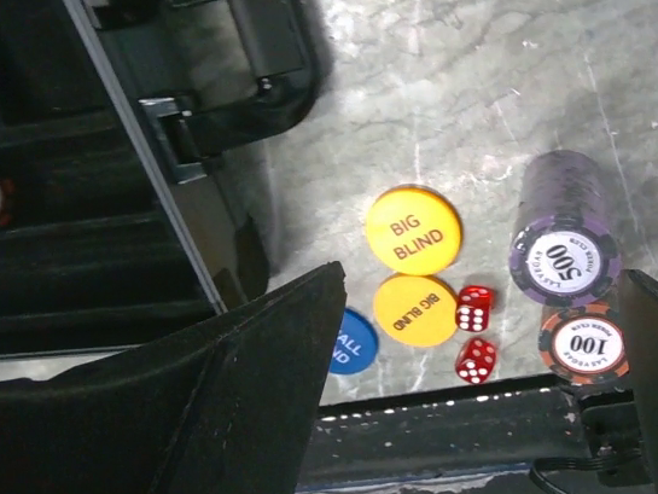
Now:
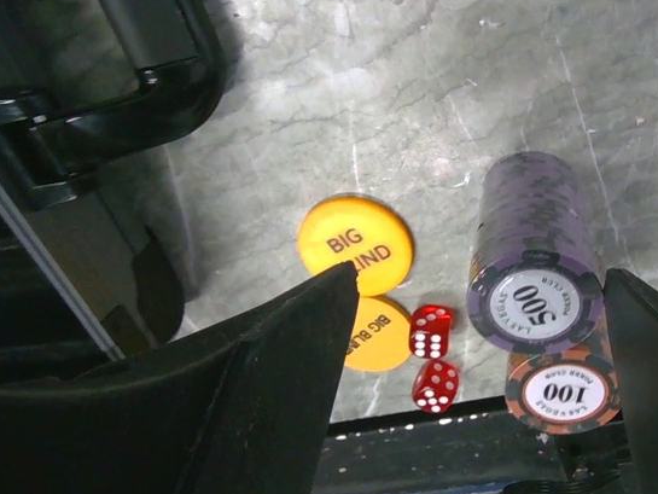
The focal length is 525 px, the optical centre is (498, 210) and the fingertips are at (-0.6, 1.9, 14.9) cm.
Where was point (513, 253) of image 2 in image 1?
[546, 218]
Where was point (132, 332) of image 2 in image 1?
[231, 292]
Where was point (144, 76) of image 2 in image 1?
[261, 83]
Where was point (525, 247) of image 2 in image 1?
[557, 212]
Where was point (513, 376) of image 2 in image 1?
[545, 327]
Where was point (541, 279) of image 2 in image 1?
[569, 239]
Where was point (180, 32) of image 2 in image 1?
[291, 49]
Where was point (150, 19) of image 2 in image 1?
[271, 40]
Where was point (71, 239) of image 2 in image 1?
[196, 210]
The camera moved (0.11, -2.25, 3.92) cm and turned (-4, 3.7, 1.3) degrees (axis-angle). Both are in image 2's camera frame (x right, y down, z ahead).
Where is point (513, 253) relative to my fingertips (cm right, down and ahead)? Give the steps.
In image 1: (546, 218)
Lens distortion: small
Without the rotation = (546, 218) rotated by (4, -3.7, -1.3) degrees = (512, 181)
Disparity in y = 181 − 253 = -72 px
Pixels from centre = 181 − 210 = -29 px
Depth = (focal length × move down − pixels from centre × move ahead) / disparity = (525 × (-2.25) − (-29) × 3.92) / (-72) = (-1181.25 − (-113.68)) / (-72) = -1067.57 / (-72) = 14.8 cm
Right of the camera = (x − centre x) × depth / focal length = (513 − 498) × 14.8 / 525 = 0.4 cm
Down from the camera = (y − centre y) × depth / focal length = (253 − 210) × 14.8 / 525 = 1.2 cm
From the fingertips = (right, down, depth) − fingertips = (0.4, 1.2, 14.8) − (-0.6, 1.9, 14.9) = (1.0, -0.7, -0.1) cm
Between the fingers? yes
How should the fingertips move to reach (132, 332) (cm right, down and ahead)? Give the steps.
In image 1: (231, 292)
Lens distortion: small
Without the rotation = (231, 292) rotated by (4, -3.7, -1.3) degrees = (191, 264)
Disparity in y = 264 − 332 = -68 px
Pixels from centre = 264 − 210 = 54 px
Depth = (focal length × move down − pixels from centre × move ahead) / disparity = (525 × (-2.25) − 54 × 3.92) / (-68) = (-1181.25 − 211.68) / (-68) = -1392.93 / (-68) = 20.5 cm
Right of the camera ≈ -14.5 cm
Down from the camera ≈ 4.8 cm
From the fingertips = (right, down, depth) − fingertips = (-14.5, 4.8, 20.5) − (-0.6, 1.9, 14.9) = (-13.9, 2.9, 5.6) cm
Between the fingers? no
